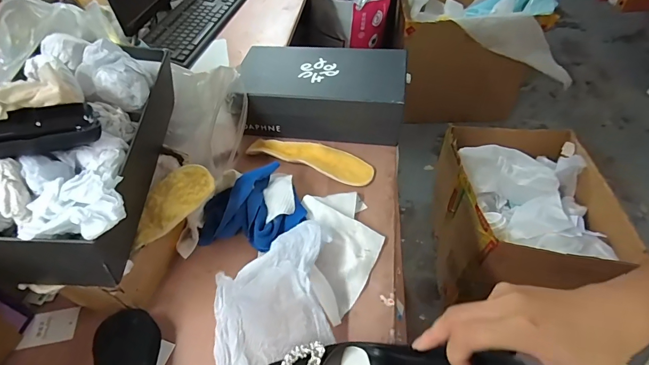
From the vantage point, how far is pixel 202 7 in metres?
0.97

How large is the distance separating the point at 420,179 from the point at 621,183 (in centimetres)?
69.5

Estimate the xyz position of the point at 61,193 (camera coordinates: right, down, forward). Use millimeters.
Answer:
(-221, 9, 294)

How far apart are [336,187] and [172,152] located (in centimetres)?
24.9

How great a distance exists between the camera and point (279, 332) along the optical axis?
15.83 inches

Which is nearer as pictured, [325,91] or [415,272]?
[325,91]

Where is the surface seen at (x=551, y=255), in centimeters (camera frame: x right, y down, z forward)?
(48.0, 15.4, 81.1)

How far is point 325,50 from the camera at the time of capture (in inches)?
26.34

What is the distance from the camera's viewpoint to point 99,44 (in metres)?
0.38

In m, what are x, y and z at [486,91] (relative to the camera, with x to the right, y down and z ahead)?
(0.838, -0.475, 1.938)

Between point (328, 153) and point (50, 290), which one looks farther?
point (328, 153)

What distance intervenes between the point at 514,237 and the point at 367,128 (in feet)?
1.89

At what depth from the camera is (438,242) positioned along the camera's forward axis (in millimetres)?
1196

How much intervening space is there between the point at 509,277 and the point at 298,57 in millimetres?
684

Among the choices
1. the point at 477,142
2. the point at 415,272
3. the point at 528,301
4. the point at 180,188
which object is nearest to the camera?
the point at 528,301

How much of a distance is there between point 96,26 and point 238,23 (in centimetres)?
45.1

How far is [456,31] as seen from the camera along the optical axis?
4.625 feet

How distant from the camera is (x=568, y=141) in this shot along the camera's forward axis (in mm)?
1036

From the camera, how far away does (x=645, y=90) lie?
5.805ft

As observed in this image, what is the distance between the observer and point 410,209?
4.610 feet

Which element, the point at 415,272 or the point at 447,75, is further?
the point at 447,75

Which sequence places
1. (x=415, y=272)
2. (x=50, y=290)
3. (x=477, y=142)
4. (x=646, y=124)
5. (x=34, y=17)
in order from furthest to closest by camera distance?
(x=646, y=124) > (x=415, y=272) > (x=477, y=142) > (x=34, y=17) > (x=50, y=290)

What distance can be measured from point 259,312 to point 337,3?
1.20 meters
